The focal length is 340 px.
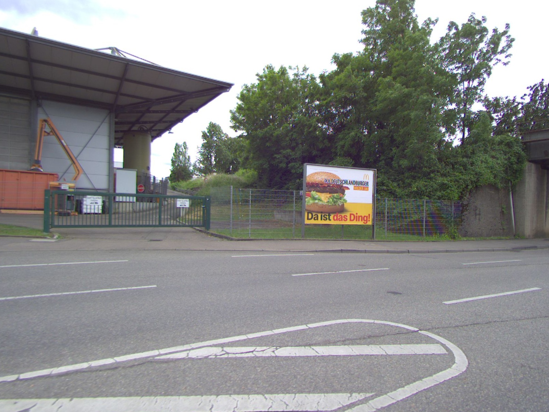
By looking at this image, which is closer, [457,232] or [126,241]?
[126,241]

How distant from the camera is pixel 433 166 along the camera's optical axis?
19.6m

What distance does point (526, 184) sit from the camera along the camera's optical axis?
65.5 feet

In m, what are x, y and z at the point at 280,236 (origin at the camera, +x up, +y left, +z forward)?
(-1.28, -0.27, 14.87)

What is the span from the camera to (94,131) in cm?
2671

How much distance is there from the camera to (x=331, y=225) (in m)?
19.3

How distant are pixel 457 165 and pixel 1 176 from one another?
27291 mm

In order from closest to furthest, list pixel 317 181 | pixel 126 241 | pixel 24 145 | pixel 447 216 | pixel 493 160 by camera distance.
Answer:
pixel 126 241
pixel 317 181
pixel 447 216
pixel 493 160
pixel 24 145

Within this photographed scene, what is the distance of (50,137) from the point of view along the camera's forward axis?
25.2m

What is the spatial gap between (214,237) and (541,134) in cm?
1972

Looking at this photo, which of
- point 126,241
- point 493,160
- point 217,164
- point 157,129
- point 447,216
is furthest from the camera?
point 217,164

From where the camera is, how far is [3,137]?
2387 centimetres

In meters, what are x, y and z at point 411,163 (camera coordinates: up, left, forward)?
(2.81, -9.38, 22.90)

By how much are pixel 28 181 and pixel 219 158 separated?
48.8 m

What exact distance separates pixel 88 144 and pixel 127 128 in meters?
6.00

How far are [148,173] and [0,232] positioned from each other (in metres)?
19.6

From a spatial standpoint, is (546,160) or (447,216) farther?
(546,160)

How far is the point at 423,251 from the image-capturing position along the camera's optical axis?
527 inches

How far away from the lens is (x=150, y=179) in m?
33.2

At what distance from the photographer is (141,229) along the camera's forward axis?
16246 millimetres

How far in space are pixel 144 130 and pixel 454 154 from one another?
87.9 feet

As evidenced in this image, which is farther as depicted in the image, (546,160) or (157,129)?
(157,129)

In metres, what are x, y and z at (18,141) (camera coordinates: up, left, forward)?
(4.36, 18.09, 24.29)
